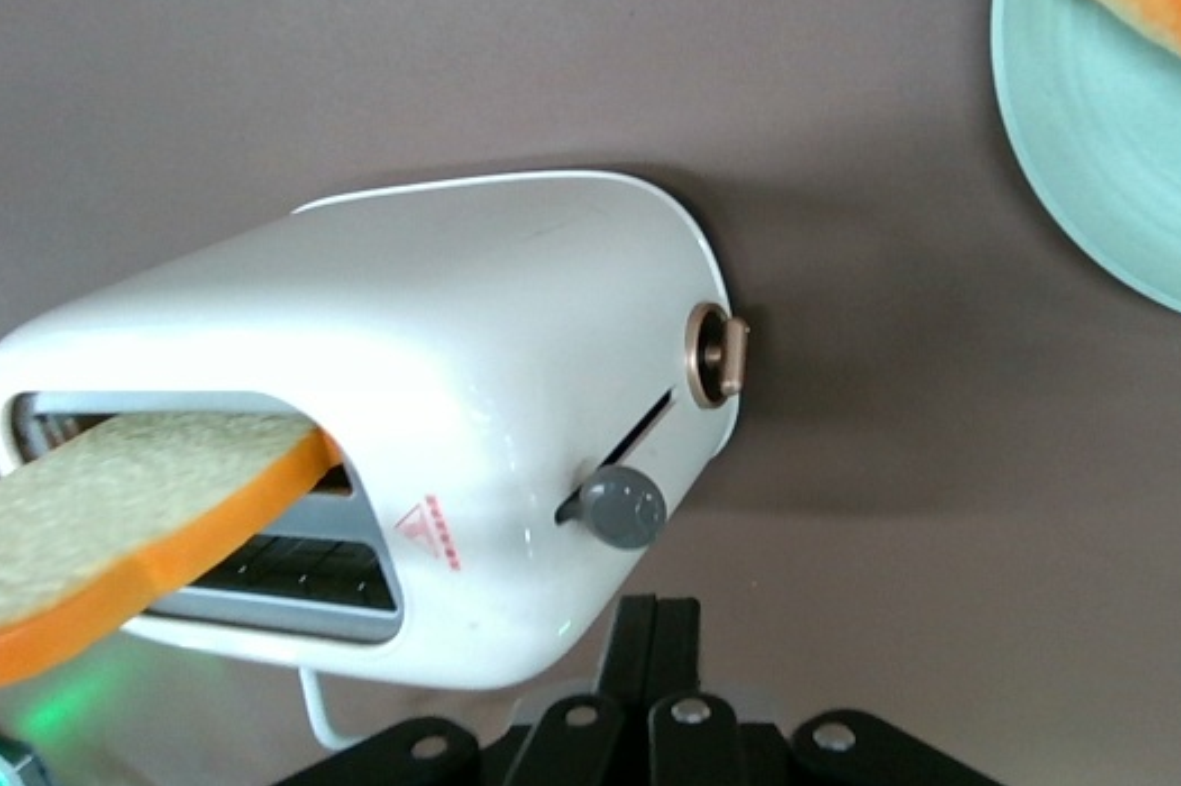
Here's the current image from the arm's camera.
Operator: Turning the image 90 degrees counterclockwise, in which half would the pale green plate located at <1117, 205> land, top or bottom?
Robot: Top.
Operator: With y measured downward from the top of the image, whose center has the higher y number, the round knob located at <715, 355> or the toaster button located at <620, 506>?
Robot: The toaster button.
